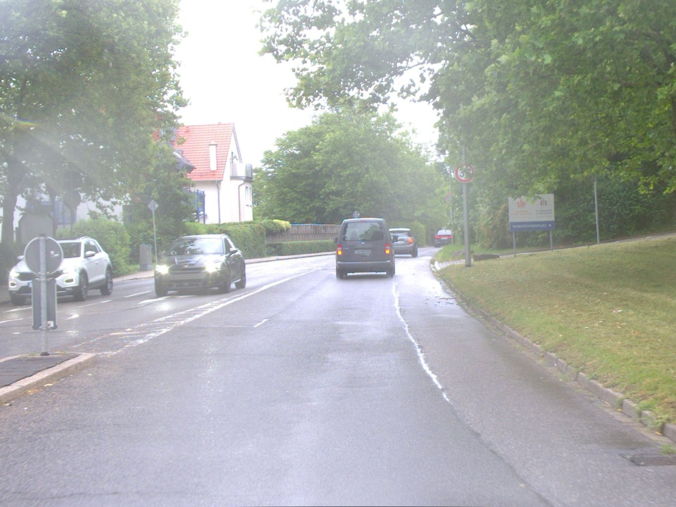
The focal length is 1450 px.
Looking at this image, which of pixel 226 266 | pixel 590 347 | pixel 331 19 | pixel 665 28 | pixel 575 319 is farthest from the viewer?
pixel 226 266

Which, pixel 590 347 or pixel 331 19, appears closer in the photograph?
pixel 590 347

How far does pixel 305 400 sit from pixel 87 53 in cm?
3032

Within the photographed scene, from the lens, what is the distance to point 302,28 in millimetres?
29063

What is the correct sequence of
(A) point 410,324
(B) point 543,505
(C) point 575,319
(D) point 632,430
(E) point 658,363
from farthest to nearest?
1. (A) point 410,324
2. (C) point 575,319
3. (E) point 658,363
4. (D) point 632,430
5. (B) point 543,505

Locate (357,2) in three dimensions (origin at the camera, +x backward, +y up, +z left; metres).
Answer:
(-30.21, 5.20, -0.40)

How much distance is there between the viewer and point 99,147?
4572cm

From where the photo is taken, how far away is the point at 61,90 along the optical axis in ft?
147

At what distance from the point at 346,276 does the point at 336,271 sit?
0.31m

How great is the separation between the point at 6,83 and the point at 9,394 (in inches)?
1173

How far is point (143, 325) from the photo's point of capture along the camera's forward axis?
23.2 metres

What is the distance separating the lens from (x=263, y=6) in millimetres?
29464

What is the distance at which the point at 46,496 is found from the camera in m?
8.08

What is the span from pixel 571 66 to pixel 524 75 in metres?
1.45

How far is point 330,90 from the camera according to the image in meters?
28.3

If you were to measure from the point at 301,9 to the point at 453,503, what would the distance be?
2144 cm

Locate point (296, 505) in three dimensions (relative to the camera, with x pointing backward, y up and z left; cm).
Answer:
(-811, -140, 23)

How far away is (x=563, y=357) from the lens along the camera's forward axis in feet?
53.5

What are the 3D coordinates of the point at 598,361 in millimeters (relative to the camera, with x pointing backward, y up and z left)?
(-14673, -1093, -2644)

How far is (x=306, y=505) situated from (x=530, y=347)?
1043 centimetres

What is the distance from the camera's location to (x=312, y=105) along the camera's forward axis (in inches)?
1152

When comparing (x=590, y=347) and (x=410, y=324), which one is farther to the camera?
(x=410, y=324)

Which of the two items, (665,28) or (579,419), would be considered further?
(665,28)
